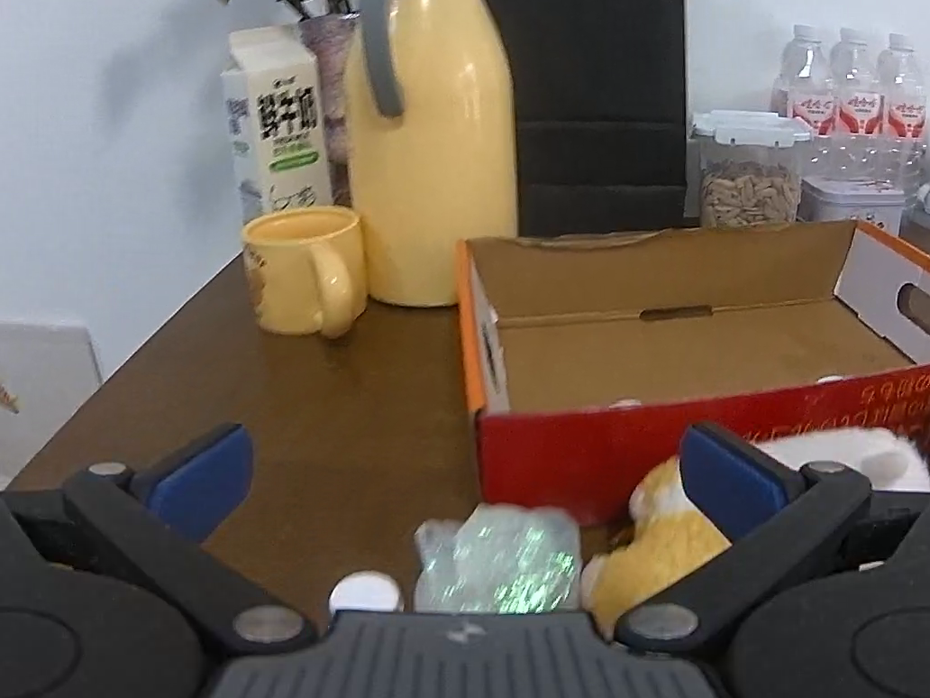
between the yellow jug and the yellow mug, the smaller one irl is the yellow mug.
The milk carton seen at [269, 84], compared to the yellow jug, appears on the left side in the image.
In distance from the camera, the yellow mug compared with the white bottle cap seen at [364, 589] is farther.
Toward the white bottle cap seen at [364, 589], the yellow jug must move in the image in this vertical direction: down.
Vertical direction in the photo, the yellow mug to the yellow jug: up.
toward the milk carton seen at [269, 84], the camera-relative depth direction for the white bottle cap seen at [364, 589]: farther
